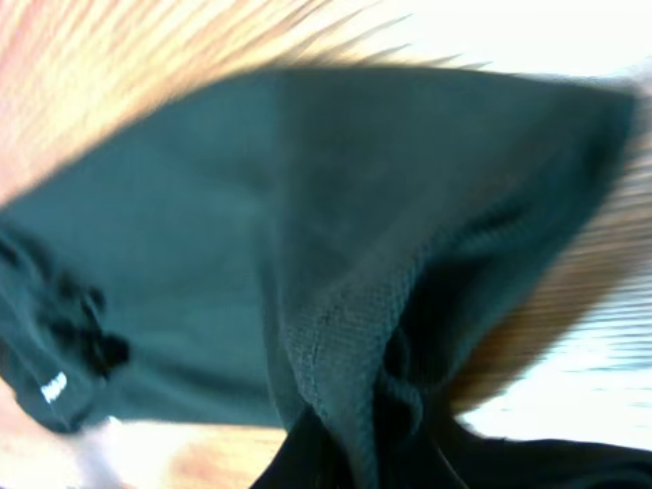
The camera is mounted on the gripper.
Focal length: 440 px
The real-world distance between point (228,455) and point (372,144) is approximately 279 millimeters.
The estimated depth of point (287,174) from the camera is 212 millimeters.
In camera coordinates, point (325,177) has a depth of 199 millimeters.
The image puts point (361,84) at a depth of 180 millimeters.
